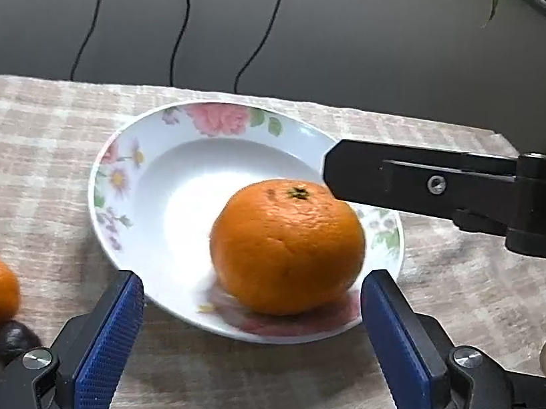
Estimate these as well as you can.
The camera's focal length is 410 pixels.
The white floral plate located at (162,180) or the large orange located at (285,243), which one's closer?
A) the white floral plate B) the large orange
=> B)
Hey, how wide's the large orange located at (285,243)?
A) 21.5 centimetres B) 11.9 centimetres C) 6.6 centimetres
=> C)
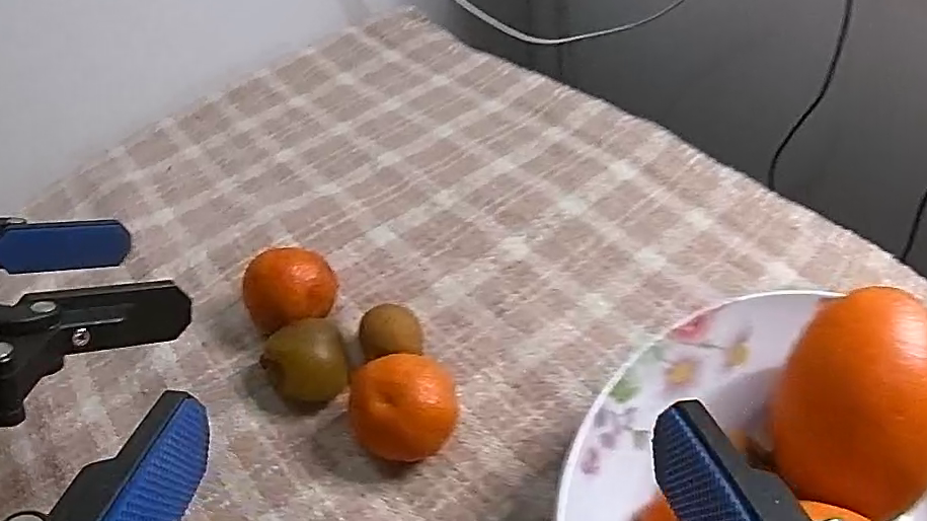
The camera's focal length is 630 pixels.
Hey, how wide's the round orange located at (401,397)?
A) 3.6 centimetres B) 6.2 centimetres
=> A)
